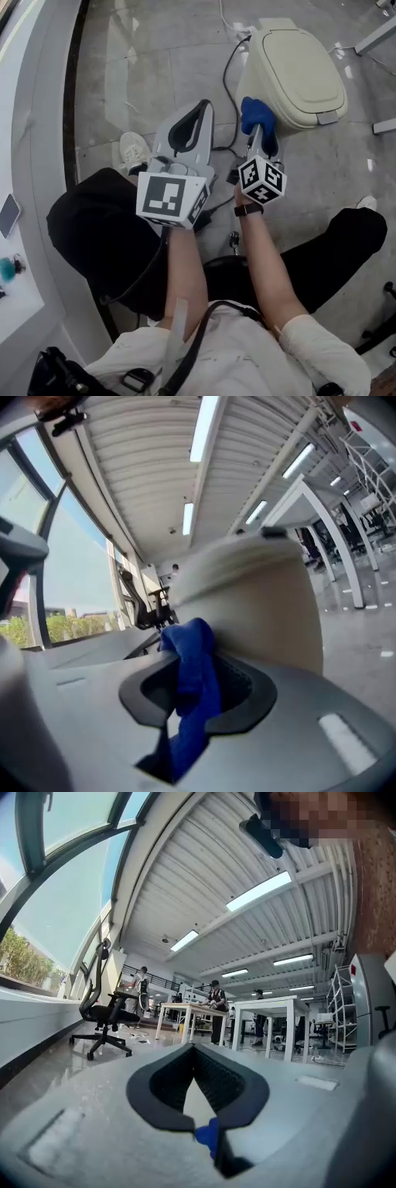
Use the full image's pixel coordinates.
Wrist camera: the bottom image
The segment joining the spot at pixel [233, 932] and the office chair @ [105, 1013] has a length of 3.15 meters.
Seen from the camera, the office chair @ [105, 1013] lies at a depth of 0.85 meters.
For the spot at pixel [254, 1008] versus the spot at pixel [197, 1089], the deeper object is the spot at pixel [254, 1008].
A straight line from the spot at pixel [137, 1019] to the spot at pixel [132, 1032] would be 1.53 meters long.
The depth of the spot at pixel [212, 899] is 2.00 meters.
